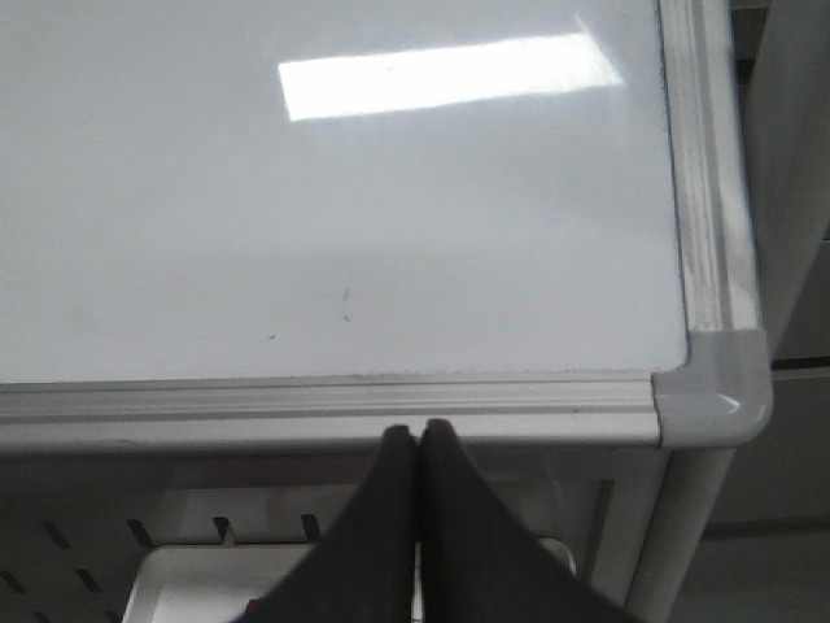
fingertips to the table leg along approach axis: 4.8 in
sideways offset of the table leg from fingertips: right by 4.4 in
